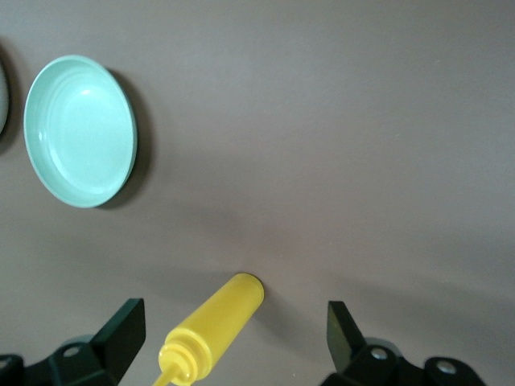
Question: Q: Based on the wrist camera image, which vertical direction must the end effector shift to point directly at the mint green plate seen at (81, 136)?
Answer: up

Question: You're looking through the wrist camera. How would you move to aim straight at the yellow squeeze bottle seen at (195, 345)? (in inches) Roughly is fine.
Answer: left by 2 / down by 3

Question: Find the left/right offset of the mint green plate seen at (81, 136) relative to the tips of the gripper. (in inches) Roughly is fine.
Answer: left by 9

Question: Along the tool's pointing axis, how far past the tip is the yellow squeeze bottle seen at (195, 345)? (in inches) Roughly is fine. Leave out the unit.
Answer: 3

